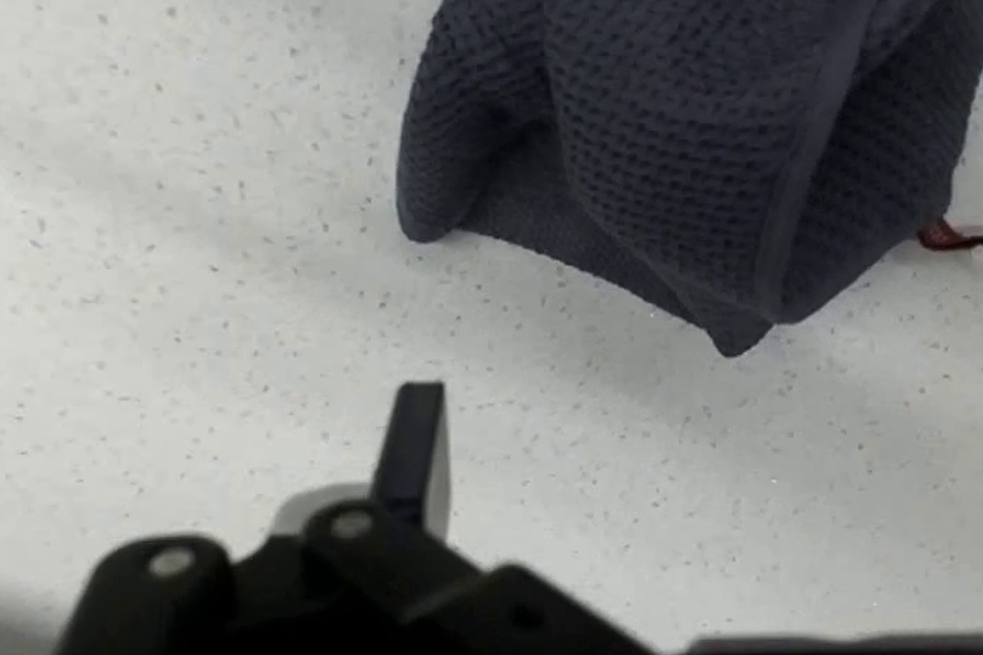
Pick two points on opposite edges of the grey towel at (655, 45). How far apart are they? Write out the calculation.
Real size ≈ 13.2 cm
Edges: (438, 10), (974, 98)
Size in pixels = √((974 - 438)² + (98 - 10)²) = 543 px
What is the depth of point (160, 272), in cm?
34.3
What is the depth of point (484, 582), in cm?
9.7
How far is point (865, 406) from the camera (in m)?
0.369
